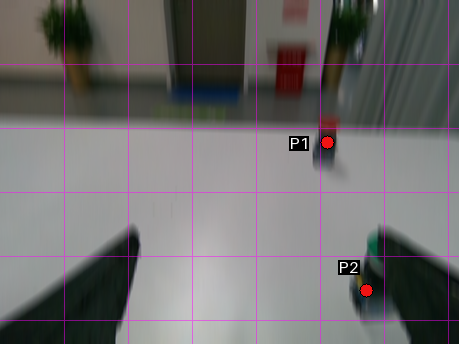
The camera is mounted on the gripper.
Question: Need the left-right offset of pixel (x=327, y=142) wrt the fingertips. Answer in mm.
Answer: 155 mm right

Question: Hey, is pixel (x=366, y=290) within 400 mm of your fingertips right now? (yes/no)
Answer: yes

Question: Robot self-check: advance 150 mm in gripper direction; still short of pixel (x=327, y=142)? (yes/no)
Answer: yes

